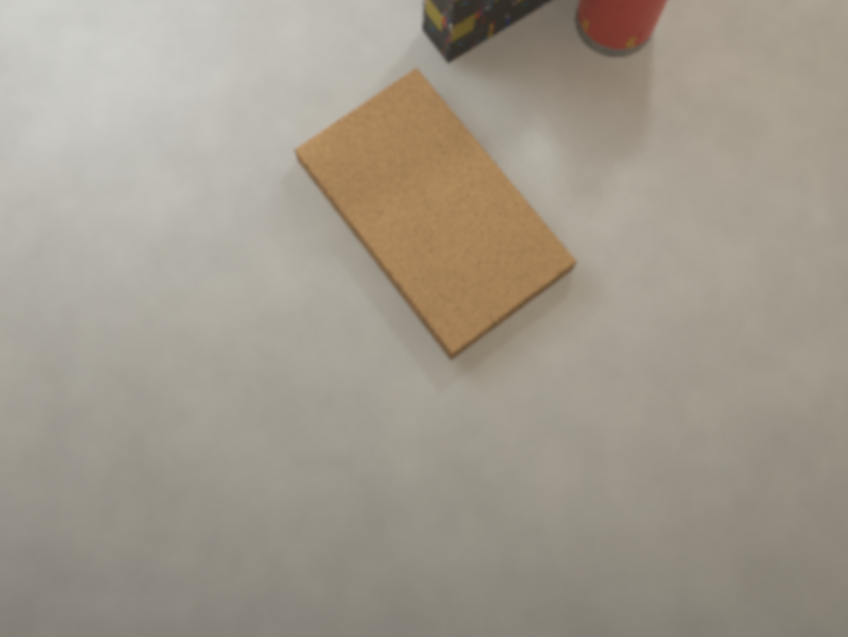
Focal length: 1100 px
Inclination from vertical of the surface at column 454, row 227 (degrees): 90
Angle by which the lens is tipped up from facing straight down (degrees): 14
